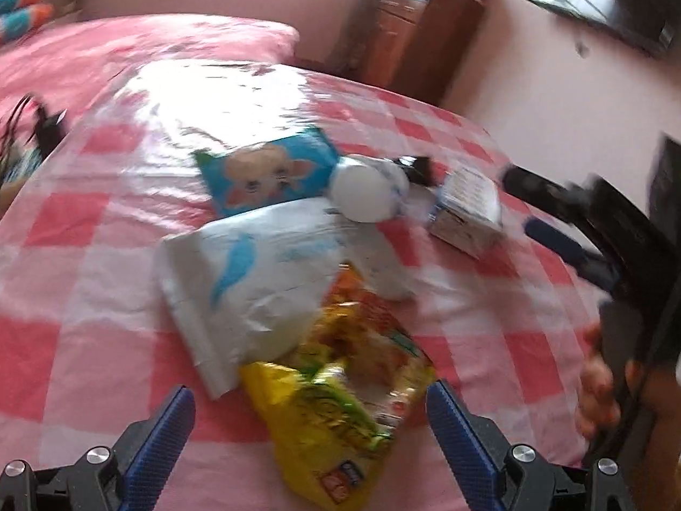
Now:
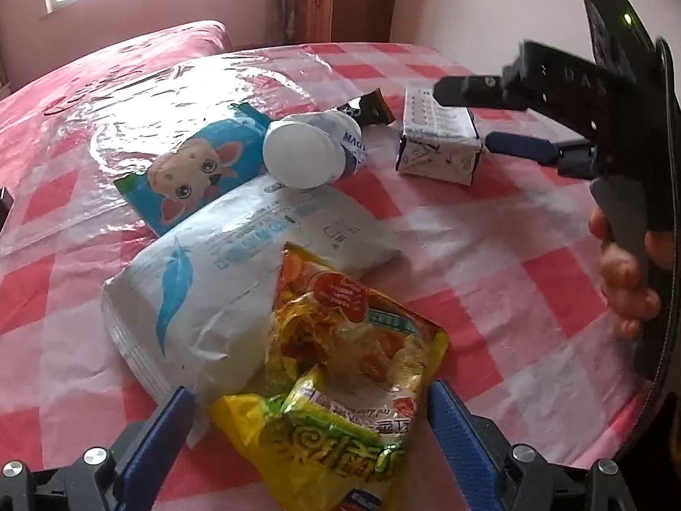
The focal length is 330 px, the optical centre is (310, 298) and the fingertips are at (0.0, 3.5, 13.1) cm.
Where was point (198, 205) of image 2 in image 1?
[263, 202]
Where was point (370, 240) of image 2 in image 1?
[395, 278]
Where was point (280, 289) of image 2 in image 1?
[333, 292]
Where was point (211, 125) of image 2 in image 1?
[290, 138]
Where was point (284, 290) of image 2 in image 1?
[336, 294]
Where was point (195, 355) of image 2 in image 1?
[243, 323]
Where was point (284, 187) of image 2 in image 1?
[339, 214]
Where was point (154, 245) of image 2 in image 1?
[222, 222]
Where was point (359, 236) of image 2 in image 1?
[388, 273]
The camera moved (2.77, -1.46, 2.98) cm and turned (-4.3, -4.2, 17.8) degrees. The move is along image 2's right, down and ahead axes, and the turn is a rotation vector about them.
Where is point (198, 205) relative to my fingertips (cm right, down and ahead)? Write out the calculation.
In image 1: (263, 202)
Lens distortion: too large to triangulate
Estimated depth ≈ 17.5 cm
Right of the camera ≈ -6.3 cm
Down from the camera ≈ -5.3 cm
From the fingertips = (right, down, depth) - fingertips = (-6.3, -5.3, 17.5) - (0.0, 3.5, 13.1) = (-6.3, -8.8, 4.4) cm
Is that point where the fingertips would close? no
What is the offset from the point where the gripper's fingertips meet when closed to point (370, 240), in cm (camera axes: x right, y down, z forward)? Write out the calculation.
In image 1: (395, 278)
Lens distortion: small
Without the rotation = (395, 278) rotated by (4.3, 4.2, -17.8) degrees = (407, 223)
Parallax in x = 407 - 370 = 37 px
Pixels from centre = 407 - 310 = 97 px
Depth = (focal length · move right - pixels from centre · move ahead) / parallax = (330 · 2.77 - 97 · 2.98) / 37 = (914.1 - 289.06) / 37 = 625.04 / 37 = 16.9 cm
Right of the camera = (x - centre x) · depth / focal length = (370 - 310) · 16.9 / 330 = 3.1 cm
Down from the camera = (y - centre y) · depth / focal length = (240 - 298) · 16.9 / 330 = -3.0 cm
From the fingertips = (right, down, depth) - fingertips = (3.1, -3.0, 16.9) - (0.0, 3.5, 13.1) = (3.1, -6.5, 3.8) cm
Is that point where the fingertips would close? no
